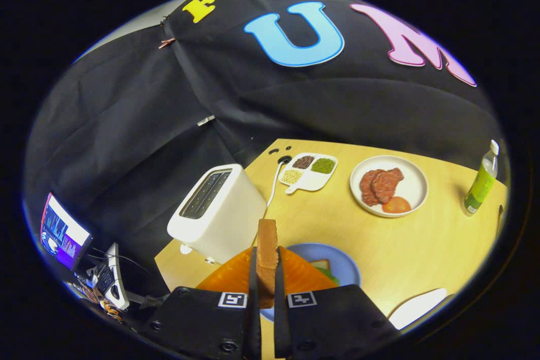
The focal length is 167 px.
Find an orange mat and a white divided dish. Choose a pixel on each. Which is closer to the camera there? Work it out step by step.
Orange mat: pixel (231, 273), depth ≈ 9.1 cm
White divided dish: pixel (309, 171), depth ≈ 47.5 cm
Compare the depths: 9.1 < 47.5
Answer: orange mat
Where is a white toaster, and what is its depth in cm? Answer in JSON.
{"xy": [216, 212], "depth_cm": 28.0}
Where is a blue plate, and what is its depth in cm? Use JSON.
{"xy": [343, 261], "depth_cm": 24.6}
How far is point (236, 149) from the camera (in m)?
0.971
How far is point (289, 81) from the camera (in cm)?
48.6
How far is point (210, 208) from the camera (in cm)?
28.0
